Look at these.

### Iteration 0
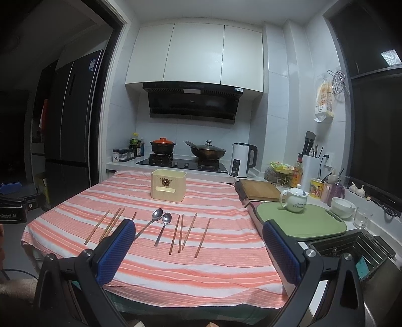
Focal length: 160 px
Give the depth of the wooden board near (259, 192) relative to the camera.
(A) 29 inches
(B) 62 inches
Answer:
A
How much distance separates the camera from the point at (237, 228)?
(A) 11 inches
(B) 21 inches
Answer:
B

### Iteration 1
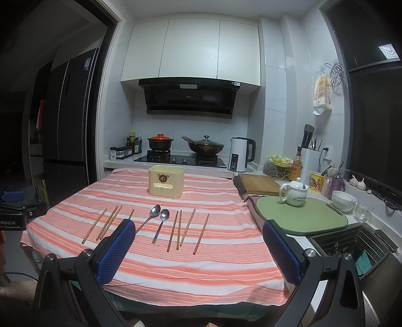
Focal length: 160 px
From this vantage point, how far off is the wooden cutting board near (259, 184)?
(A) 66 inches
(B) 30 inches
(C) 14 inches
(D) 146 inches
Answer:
B
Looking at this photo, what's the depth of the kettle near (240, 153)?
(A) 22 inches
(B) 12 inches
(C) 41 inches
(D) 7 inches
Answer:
C
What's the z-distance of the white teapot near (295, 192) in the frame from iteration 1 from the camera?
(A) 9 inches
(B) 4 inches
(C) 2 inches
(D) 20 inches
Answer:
D
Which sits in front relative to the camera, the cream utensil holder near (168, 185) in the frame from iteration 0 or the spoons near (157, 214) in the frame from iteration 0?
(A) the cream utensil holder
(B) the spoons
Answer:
B

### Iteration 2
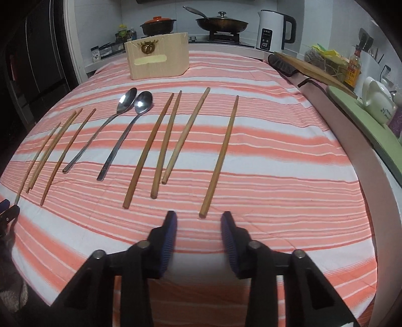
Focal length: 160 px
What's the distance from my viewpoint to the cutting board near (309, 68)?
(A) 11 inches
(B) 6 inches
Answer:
A
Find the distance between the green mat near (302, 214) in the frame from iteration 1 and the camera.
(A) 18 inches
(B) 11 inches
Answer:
A
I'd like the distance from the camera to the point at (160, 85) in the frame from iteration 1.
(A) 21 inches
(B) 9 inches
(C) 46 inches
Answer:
C
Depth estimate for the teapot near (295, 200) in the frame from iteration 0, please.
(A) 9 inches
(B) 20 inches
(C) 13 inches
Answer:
B
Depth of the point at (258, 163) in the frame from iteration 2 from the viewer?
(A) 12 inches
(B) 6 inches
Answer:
B
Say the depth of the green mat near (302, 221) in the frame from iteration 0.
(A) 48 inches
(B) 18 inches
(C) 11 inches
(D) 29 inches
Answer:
B
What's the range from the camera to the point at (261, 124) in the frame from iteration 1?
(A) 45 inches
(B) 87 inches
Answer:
A
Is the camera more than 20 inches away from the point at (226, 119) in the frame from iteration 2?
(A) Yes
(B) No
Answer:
B
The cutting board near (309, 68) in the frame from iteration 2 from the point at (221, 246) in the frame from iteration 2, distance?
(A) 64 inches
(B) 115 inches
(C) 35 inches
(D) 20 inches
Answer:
D
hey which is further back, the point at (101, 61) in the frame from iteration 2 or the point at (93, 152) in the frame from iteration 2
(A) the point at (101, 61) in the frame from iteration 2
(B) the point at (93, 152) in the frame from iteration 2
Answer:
A
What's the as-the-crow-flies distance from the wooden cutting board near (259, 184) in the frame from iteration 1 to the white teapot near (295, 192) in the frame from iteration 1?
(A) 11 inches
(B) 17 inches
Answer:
A
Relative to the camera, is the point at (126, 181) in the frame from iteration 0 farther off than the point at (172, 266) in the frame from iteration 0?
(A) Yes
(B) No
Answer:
A
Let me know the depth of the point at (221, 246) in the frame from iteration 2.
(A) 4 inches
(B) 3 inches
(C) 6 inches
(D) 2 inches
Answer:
A
